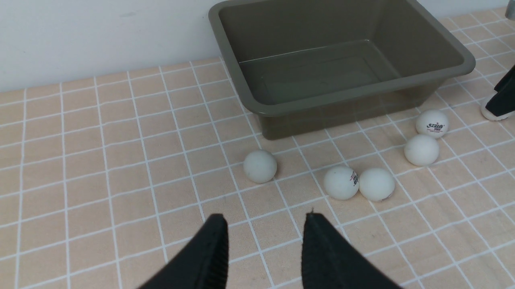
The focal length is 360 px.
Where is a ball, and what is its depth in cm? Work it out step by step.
Pixel: (260, 163)
Edge pixels: (243, 166), (277, 166)
Apparent size = 277 - 243 = 34 px
Physical size: about 3.9 cm
Distance from the camera = focal length * physical size / apparent size = 360 * 3.9 / 34 = 41.3 cm
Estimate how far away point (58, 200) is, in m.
0.42
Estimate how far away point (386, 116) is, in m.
0.52
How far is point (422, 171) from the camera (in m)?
0.46
